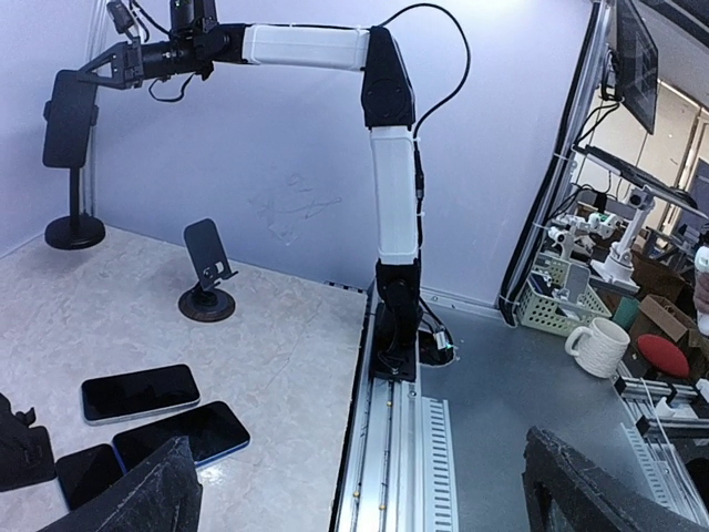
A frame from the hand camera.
**Question:** Estimate the depth separation of point column 224, row 152 relative to point column 640, row 90.
**Answer:** 22.0 centimetres

**Question:** Depth ordering question: point column 130, row 423 in front of point column 382, row 104 relative to the camera? (Y/N)
**Answer:** Y

**Question:** What's the depth of point column 495, row 84 in this frame?
**Answer:** 64.3 centimetres

